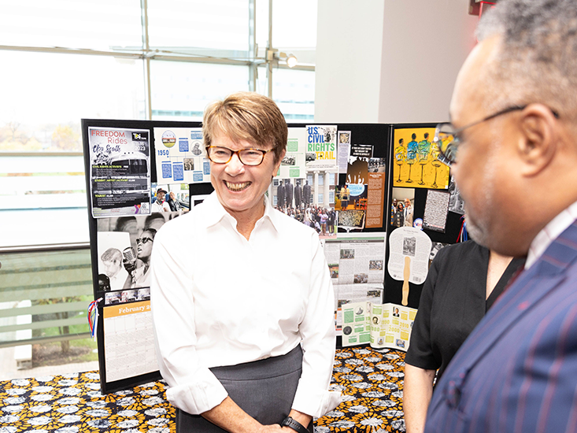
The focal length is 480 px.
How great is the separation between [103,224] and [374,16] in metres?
2.40

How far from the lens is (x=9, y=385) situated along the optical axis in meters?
2.51

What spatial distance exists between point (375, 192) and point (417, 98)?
3.81 feet

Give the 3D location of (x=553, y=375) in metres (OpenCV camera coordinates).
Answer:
(0.28, 0.17, 0.52)

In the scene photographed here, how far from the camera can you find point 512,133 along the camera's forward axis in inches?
26.7

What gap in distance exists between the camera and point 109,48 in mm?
7184

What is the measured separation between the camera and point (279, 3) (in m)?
8.17

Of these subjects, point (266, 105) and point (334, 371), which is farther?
point (334, 371)

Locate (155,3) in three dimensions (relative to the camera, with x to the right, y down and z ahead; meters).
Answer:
(-2.08, -3.32, 7.34)

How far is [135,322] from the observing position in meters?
2.46

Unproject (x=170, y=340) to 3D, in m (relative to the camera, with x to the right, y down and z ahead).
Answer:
(-0.38, 0.40, 1.52)

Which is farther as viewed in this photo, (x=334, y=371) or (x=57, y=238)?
(x=57, y=238)

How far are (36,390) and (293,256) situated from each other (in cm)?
174

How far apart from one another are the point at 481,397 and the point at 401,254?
231 centimetres

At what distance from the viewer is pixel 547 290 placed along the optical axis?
2.04 ft

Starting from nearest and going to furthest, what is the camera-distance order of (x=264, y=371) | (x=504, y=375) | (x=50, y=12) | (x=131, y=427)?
(x=504, y=375) → (x=264, y=371) → (x=131, y=427) → (x=50, y=12)

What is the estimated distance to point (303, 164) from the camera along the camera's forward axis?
107 inches

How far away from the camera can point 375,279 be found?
295 cm

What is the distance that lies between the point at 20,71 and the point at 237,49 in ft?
11.4

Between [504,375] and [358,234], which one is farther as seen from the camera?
[358,234]

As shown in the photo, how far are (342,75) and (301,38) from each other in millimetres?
5049

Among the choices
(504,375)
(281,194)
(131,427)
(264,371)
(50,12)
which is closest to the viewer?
(504,375)

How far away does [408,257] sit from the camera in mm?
2846
